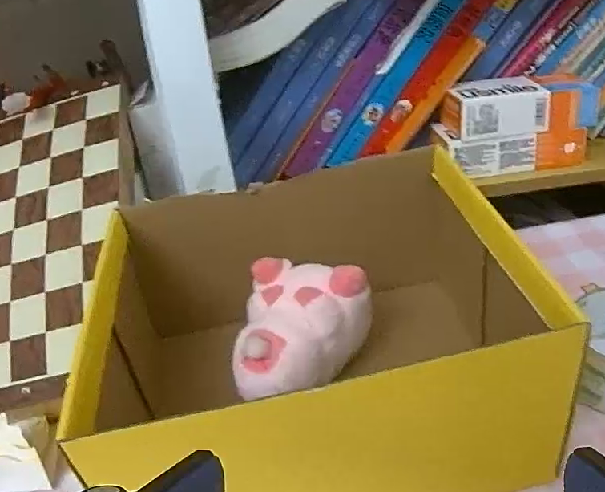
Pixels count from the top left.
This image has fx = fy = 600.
I'd like the distance from the camera to the chessboard located at <34, 241>. Answer in inches. Answer: around 16.7 in
What's the distance to the yellow cardboard box located at <475, 433> from the camera position, in inches? Answer: around 10.3 in
Tell which is farther away: the pink plush pig located at <303, 325> or the spot at pixel <6, 67>. Answer: the spot at pixel <6, 67>
Tell me the distance from the viewpoint to the spot at pixel <487, 278>. Answer in inches. Answer: around 13.7 in
Depth of the spot at pixel <181, 250> from the viewer, in inches? Answer: around 16.7 in
Depth reading at the spot at pixel <528, 384>, in inches? Answer: around 9.8 in
How far away from the viewer does the spot at pixel <498, 62> sit, in inches? Answer: around 21.1 in
Tell me the distance from the camera to the spot at pixel <359, 197>. Answer in inches. Answer: around 16.7 in
